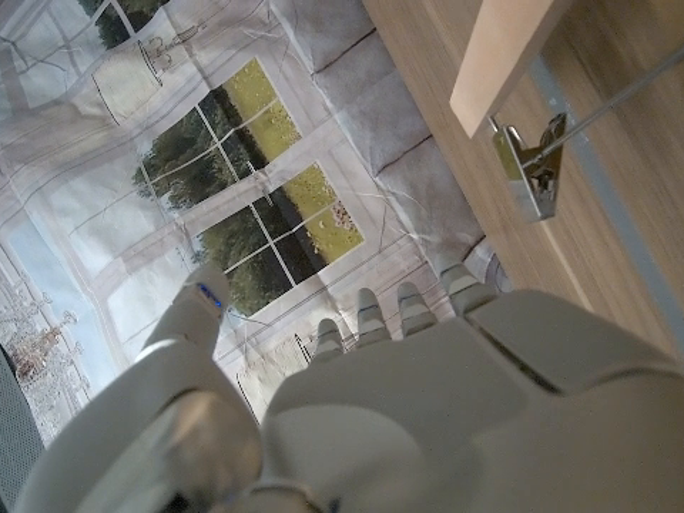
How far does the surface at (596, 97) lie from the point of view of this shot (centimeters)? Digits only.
20.9

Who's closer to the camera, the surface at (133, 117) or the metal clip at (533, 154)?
metal clip at (533, 154)

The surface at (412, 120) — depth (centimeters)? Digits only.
51.1

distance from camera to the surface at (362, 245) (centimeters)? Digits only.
49.3

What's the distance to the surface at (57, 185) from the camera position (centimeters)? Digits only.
52.2

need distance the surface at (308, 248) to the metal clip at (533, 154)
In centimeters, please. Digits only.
36.3

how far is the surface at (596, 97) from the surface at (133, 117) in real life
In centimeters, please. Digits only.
64.9

